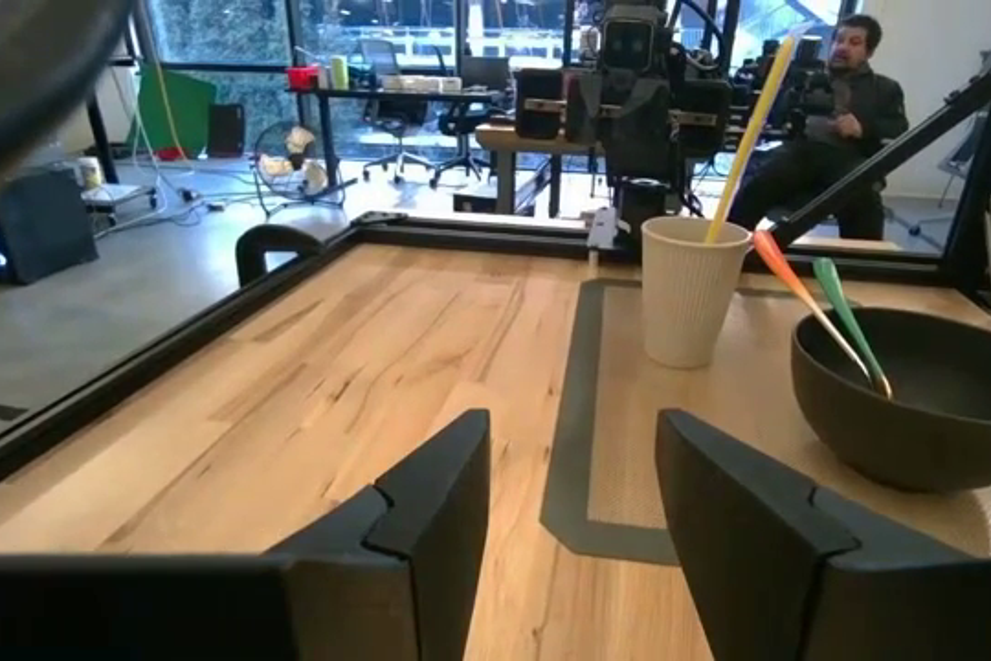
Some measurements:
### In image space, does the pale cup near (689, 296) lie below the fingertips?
No.

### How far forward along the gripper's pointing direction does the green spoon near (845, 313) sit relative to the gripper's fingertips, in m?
0.29 m.

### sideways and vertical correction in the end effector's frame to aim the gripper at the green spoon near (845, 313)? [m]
Right: 0.21 m; down: 0.07 m.

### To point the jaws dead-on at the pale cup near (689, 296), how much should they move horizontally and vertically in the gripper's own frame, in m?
Right: 0.11 m; down: 0.07 m.

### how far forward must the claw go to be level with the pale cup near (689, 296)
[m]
0.34 m.

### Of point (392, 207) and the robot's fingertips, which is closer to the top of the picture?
Point (392, 207).

